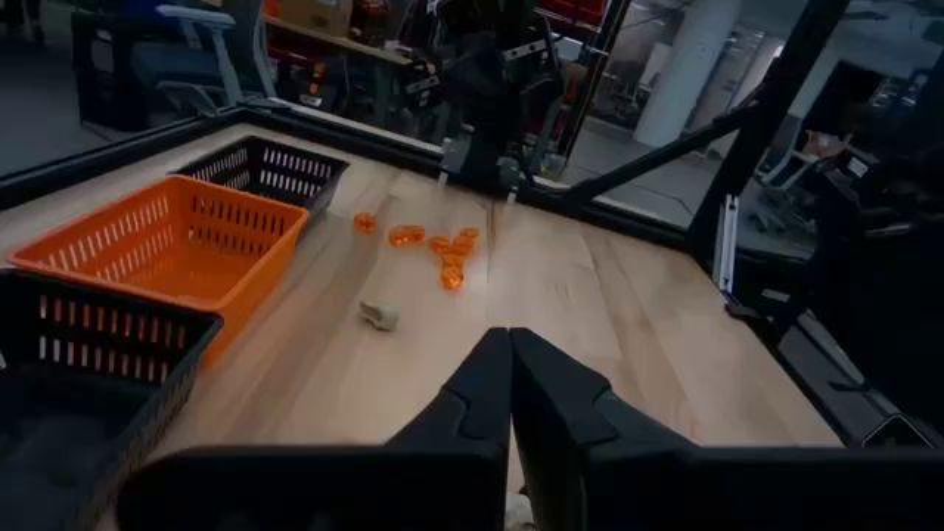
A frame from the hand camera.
* **the black basket at (x=103, y=347) sideways distance from gripper:** Left by 21.4 centimetres.
* **the orange basket at (x=188, y=245) left/right of gripper:** Left.
* **TCP to the black basket at (x=103, y=347) along tool axis:** 13.1 centimetres.
* **distance camera to the orange basket at (x=188, y=245):** 39.0 centimetres.
